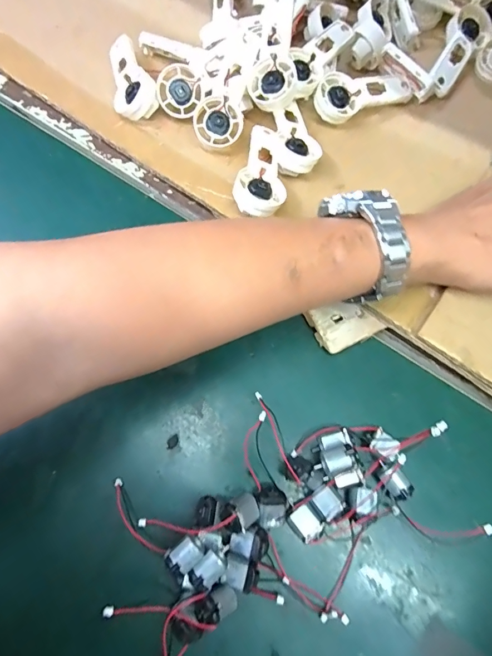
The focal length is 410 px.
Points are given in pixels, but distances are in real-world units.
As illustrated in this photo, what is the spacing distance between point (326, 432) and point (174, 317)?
6.09 inches

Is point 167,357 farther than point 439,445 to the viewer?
No

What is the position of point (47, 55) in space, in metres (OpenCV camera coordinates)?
(-0.186, -0.254, 0.385)

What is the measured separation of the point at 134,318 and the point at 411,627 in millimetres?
265

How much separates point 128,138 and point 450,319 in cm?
30.5

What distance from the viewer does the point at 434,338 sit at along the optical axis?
0.966 ft

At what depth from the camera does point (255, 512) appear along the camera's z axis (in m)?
0.27

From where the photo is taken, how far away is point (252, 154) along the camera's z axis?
1.083 ft

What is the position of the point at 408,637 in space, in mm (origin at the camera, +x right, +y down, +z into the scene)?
(105, 199, 266)

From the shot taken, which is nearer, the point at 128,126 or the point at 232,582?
the point at 232,582

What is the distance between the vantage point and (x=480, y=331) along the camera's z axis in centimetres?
29.8

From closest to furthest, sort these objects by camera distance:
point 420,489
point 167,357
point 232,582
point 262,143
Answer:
point 167,357
point 232,582
point 420,489
point 262,143

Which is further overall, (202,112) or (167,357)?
(202,112)

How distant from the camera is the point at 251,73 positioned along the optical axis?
33.7 centimetres

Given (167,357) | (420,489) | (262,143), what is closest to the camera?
(167,357)

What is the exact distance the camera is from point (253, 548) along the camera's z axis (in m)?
0.26

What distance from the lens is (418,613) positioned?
0.27 m

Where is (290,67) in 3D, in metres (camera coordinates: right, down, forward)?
(0.036, -0.208, 0.330)

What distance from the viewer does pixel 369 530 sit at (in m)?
0.29

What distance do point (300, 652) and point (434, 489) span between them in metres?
0.14

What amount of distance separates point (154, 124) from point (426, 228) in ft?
0.82

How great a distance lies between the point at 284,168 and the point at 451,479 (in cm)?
26.8

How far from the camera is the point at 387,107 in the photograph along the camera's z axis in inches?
14.96
